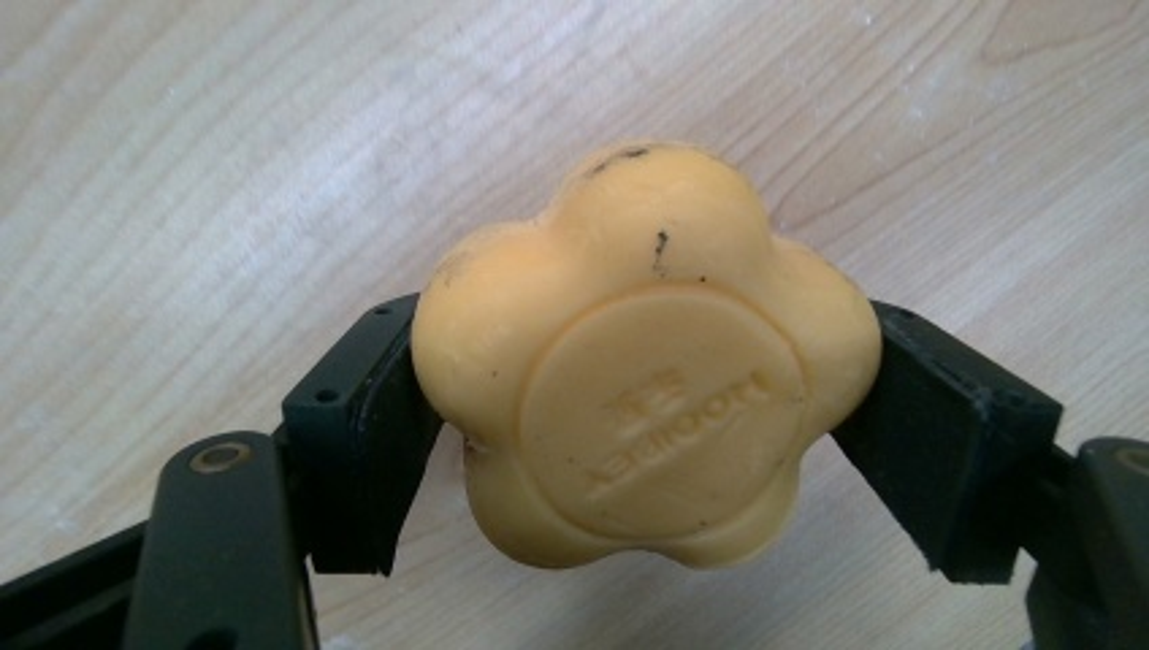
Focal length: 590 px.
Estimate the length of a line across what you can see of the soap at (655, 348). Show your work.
Actual size ≈ 5.1 cm
Opposite edges: (482, 527), (771, 230)
Size in the image = √((771 − 482)² + (527 − 230)²) = 414 px
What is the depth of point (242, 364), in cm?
12.4
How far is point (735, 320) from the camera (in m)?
0.065
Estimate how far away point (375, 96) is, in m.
0.118
